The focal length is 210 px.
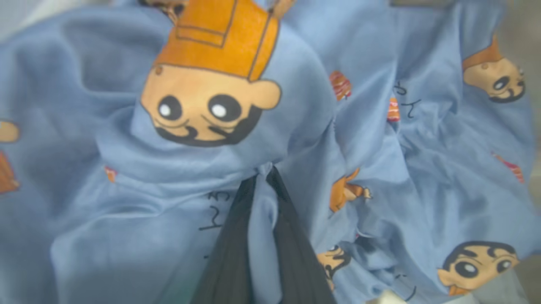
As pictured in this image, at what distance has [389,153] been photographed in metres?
0.123

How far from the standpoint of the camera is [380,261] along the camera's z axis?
0.400 feet

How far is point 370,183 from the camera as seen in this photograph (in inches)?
4.95
